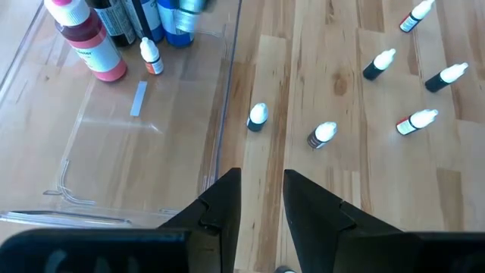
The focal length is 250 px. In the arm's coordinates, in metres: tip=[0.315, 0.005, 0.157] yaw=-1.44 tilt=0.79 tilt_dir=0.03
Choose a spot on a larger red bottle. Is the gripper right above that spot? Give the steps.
Larger red bottle: pixel (79, 26)
Where the gripper would land: (240, 221)
Gap right in the image: about -0.146 m
Gap up in the image: about 0.147 m
Image right, in the arm's axes = (cos(yaw), sin(yaw)) = (cos(-1.44), sin(-1.44)) = (0.130, -0.991)
Image up, in the arm's axes = (-sin(yaw), cos(yaw)) = (0.991, 0.130)
Move = gap right * image right + gap up * image up = -0.146 * (0.130, -0.991) + 0.147 * (0.991, 0.130) = (0.127, 0.164) m
Target = tip + move = (0.315, 0.005) + (0.127, 0.164) = (0.442, 0.169) m
Distance to move = sqrt(0.127^2 + 0.164^2) = 0.207 m
Lined up (within 0.02 m)? 0.207 >= 0.02, so no
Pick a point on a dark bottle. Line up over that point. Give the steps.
Dark bottle: pixel (118, 17)
Where the gripper would land: (240, 221)
Gap right in the image: about -0.139 m
Gap up in the image: about 0.205 m
Image right, in the arm's axes = (cos(yaw), sin(yaw)) = (cos(-1.44), sin(-1.44)) = (0.130, -0.991)
Image up, in the arm's axes = (-sin(yaw), cos(yaw)) = (0.991, 0.130)
Move = gap right * image right + gap up * image up = -0.139 * (0.130, -0.991) + 0.205 * (0.991, 0.130) = (0.185, 0.164) m
Target = tip + move = (0.315, 0.005) + (0.185, 0.164) = (0.500, 0.169) m
Distance to move = sqrt(0.185^2 + 0.164^2) = 0.247 m
Lined up to begin with (within 0.02 m)? 0.247 >= 0.02, so no
